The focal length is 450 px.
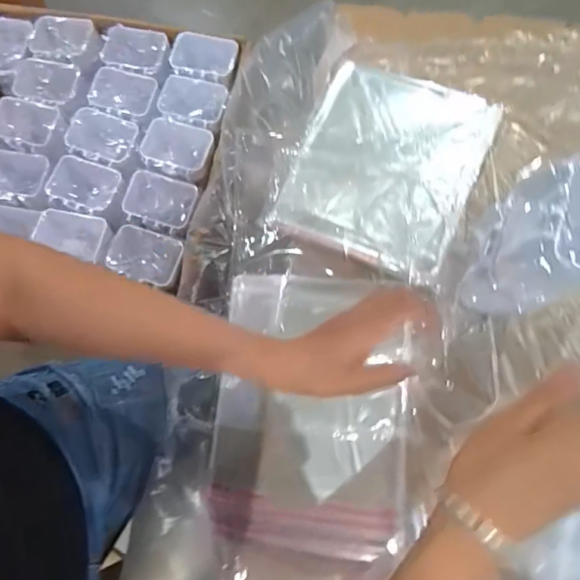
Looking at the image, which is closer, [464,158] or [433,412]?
[433,412]

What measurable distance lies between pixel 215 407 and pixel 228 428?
0.028 meters

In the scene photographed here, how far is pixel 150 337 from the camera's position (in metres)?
0.343

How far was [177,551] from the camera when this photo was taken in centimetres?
45.8

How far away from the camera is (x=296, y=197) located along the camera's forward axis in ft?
1.757

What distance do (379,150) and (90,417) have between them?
0.439 m

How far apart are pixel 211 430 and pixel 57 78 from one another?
560 mm

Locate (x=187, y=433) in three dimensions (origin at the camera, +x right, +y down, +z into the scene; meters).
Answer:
(-0.114, 0.160, 0.502)

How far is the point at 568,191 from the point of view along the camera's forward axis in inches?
13.11

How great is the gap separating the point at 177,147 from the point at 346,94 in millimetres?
243

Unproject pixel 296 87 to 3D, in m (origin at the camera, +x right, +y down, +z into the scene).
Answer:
(0.007, -0.241, 0.539)

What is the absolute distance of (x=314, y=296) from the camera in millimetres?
511

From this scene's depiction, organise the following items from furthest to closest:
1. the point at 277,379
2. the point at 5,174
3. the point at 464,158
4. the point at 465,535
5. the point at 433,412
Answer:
the point at 5,174 → the point at 464,158 → the point at 433,412 → the point at 277,379 → the point at 465,535

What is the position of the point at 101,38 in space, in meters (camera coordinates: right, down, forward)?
(-0.276, -0.368, 0.661)

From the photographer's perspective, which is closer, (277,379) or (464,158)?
(277,379)

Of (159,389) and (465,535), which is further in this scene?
(159,389)

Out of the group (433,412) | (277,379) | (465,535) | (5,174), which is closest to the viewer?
(465,535)

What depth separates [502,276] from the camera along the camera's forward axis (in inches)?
15.54

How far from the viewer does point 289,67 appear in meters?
0.543

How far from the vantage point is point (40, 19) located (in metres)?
0.675

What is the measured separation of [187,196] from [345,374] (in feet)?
1.169

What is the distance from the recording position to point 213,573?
1.465ft

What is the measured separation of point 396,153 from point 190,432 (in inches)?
15.64
